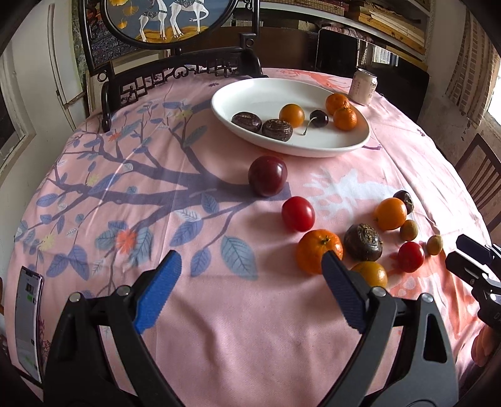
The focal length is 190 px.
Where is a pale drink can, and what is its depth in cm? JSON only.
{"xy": [364, 82], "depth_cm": 34.9}
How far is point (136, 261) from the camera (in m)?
0.14
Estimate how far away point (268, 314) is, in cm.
12.8
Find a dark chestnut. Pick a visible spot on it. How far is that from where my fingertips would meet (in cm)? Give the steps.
Where the fingertips would meet: at (250, 248), depth ~ 13.1 cm
Dark chestnut: at (247, 120), depth ~ 23.5 cm
Ahead = object depth - fingertip depth = 23.5 - 13.1 = 10.4 cm
Right of the fingertips ~ -0.3 cm
Down from the fingertips ~ -13.5 cm
Straight-line distance = sqrt(ahead**2 + right**2 + down**2) = sqrt(10.4**2 + (-0.3)**2 + (-13.5)**2) = 17.0 cm
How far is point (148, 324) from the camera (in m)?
0.06
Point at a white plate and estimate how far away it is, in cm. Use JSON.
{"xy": [261, 96], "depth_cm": 33.3}
